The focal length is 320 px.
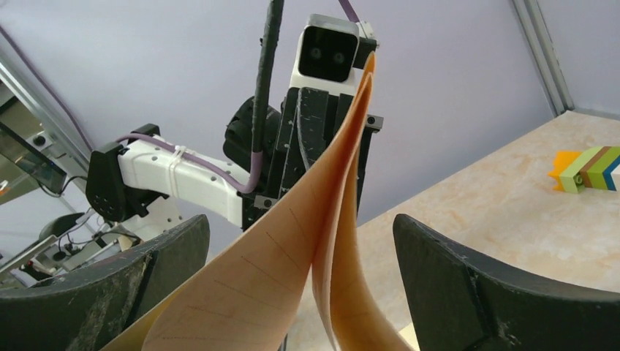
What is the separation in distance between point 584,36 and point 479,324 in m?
0.734

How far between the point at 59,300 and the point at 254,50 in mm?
708

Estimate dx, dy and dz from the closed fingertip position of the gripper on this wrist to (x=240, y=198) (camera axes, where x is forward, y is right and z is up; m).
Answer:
(0.207, -0.074, -0.003)

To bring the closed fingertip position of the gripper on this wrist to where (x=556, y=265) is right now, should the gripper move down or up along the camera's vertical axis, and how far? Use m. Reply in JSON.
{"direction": "down", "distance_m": 0.093}

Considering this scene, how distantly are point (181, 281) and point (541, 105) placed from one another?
0.872 metres

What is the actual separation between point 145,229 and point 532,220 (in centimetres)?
58.2

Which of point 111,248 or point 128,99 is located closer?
point 128,99

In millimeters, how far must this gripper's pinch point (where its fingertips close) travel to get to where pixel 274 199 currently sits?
99

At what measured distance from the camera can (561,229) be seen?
1.448ft

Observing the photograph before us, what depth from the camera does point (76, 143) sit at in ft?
2.455

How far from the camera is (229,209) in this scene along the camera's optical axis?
0.374 meters

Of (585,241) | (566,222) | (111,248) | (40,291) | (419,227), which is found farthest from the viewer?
(111,248)

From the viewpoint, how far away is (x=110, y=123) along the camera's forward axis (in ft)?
2.466

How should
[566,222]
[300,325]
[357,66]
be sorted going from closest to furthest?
1. [357,66]
2. [566,222]
3. [300,325]

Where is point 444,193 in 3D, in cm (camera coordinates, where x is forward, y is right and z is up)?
(67.7, 28.7, -3.4)

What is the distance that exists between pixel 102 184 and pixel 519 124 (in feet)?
2.785

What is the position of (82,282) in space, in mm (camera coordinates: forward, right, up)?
(71, -52, -24)

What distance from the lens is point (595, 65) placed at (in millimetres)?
580

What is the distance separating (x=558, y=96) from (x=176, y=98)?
34.11 inches

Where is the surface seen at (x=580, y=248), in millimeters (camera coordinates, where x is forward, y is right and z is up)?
(402, 348, -91)

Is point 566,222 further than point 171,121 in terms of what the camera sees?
No

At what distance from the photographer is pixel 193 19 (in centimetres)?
67.3

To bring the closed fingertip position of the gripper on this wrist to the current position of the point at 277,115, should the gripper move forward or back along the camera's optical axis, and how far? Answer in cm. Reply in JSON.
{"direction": "forward", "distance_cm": 16.8}

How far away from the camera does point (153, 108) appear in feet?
2.420

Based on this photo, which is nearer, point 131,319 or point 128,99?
point 131,319

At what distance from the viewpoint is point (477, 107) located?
2.401 feet

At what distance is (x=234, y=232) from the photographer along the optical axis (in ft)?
2.785
